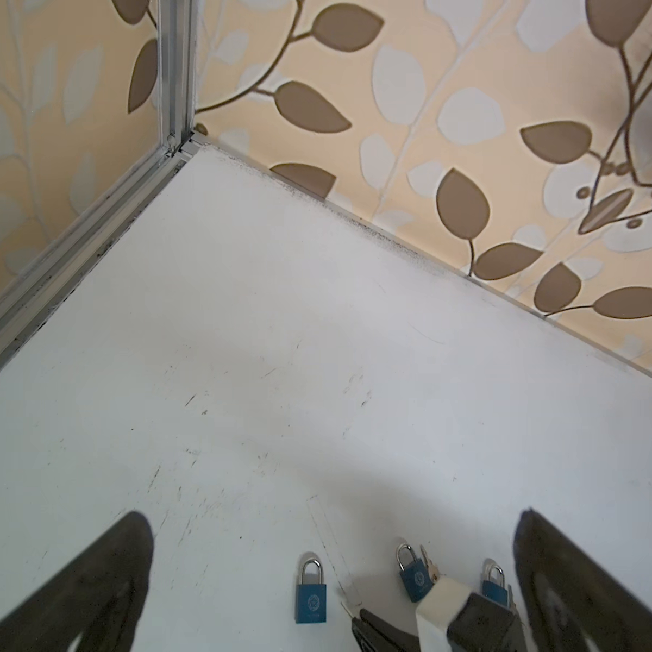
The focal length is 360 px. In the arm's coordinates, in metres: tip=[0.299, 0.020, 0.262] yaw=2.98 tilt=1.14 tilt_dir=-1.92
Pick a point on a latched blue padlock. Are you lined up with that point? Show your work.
Latched blue padlock: pixel (418, 582)
Spot straight below the gripper: (210, 590)
Gap right in the picture ≈ 0.180 m
Gap up in the picture ≈ 0.005 m
Picture right, in the arm's axes = (cos(yaw), sin(yaw)) = (cos(2.98), sin(2.98)) = (-0.987, 0.161)
Picture up, in the arm's axes = (-sin(yaw), cos(yaw)) = (-0.161, -0.987)
Move = gap right × picture right + gap up × picture up = 0.180 × (-0.987, 0.161) + 0.005 × (-0.161, -0.987) = (-0.178, 0.024) m
Target = tip + move = (0.299, 0.020) + (-0.178, 0.024) = (0.121, 0.044) m
Length of the move = √((-0.178)² + 0.024²) = 0.180 m
Lined up (within 0.02 m)? 0.180 ≥ 0.02, so no
